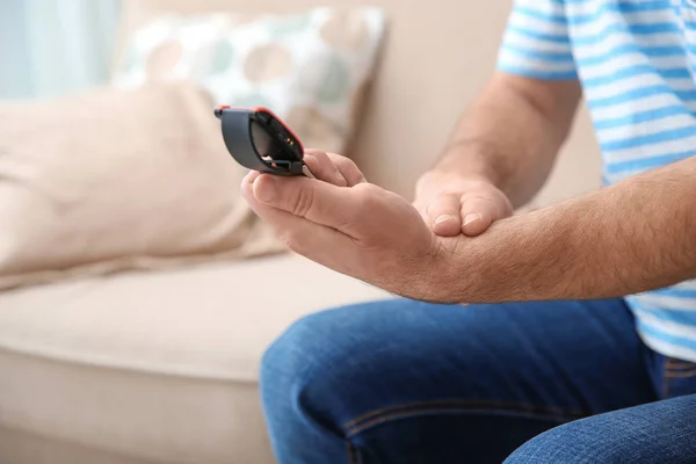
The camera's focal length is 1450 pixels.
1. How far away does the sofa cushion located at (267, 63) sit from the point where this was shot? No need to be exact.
2.2 m
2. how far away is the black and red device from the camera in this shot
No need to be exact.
1.1 m
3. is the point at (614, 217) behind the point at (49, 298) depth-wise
no
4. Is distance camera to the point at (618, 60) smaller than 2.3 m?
yes
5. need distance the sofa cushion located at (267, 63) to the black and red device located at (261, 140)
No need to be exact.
1.0 m
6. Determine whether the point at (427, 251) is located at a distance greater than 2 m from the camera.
no
